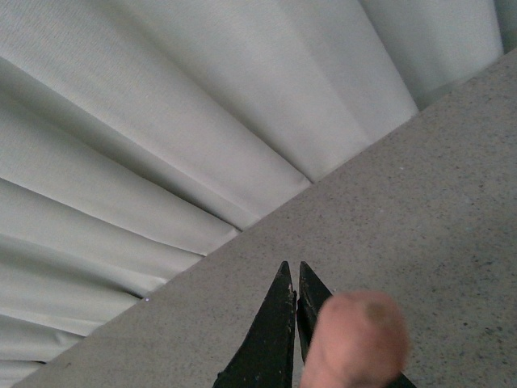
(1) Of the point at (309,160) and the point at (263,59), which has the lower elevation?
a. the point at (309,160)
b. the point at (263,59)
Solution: a
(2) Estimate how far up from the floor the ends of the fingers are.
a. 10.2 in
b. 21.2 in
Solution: a
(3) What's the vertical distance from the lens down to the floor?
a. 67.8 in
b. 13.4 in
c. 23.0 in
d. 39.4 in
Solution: b
